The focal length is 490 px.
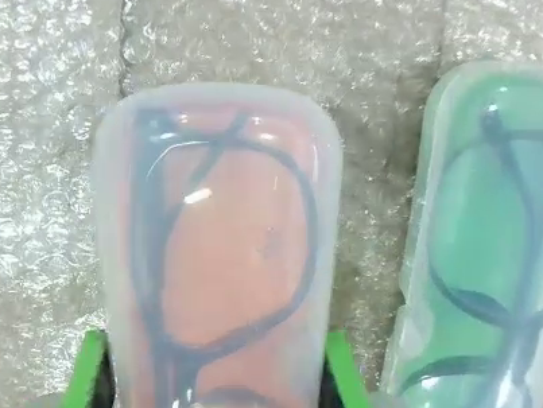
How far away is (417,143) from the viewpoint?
0.14 m

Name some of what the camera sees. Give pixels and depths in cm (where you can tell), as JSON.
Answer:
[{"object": "pale pink glasses case", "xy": [213, 292]}, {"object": "mint green case", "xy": [509, 267], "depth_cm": 12.7}]

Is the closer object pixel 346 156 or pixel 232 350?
pixel 232 350

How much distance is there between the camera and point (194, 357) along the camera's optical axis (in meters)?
0.12

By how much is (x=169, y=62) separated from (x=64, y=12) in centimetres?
3.6

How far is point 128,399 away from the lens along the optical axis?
0.12 metres

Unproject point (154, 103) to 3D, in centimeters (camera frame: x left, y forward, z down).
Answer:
(2.6, 10.7, -2.3)

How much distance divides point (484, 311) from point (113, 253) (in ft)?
0.34

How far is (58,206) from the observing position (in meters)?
0.14

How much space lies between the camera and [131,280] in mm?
114

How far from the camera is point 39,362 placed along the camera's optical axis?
0.15 metres

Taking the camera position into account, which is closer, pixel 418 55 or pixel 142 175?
pixel 142 175

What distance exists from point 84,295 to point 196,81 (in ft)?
0.26

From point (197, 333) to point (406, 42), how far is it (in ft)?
0.32

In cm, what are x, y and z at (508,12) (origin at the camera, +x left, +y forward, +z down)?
(-7.3, 12.9, -5.9)

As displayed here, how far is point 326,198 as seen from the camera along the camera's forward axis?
0.373ft

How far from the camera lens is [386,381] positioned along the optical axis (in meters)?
0.15
